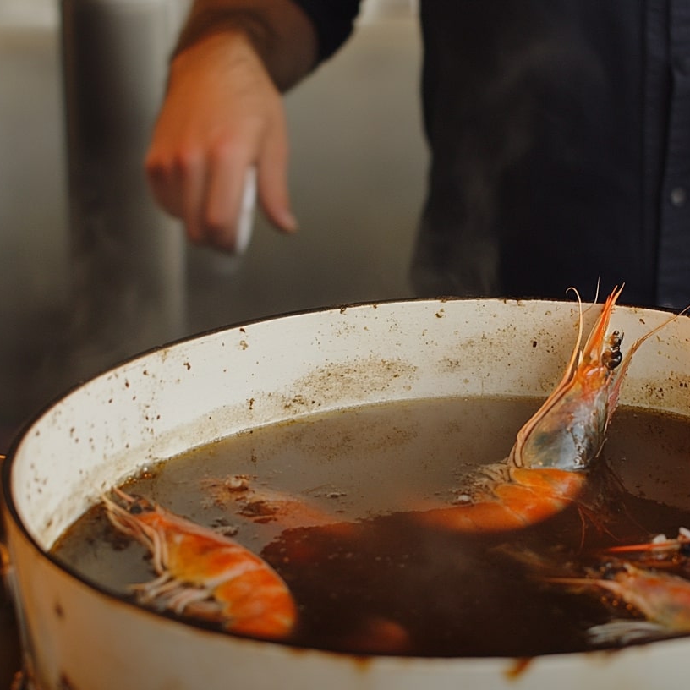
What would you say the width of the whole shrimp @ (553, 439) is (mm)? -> ~45 millimetres
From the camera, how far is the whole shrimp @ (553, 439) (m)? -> ~1.00 metres
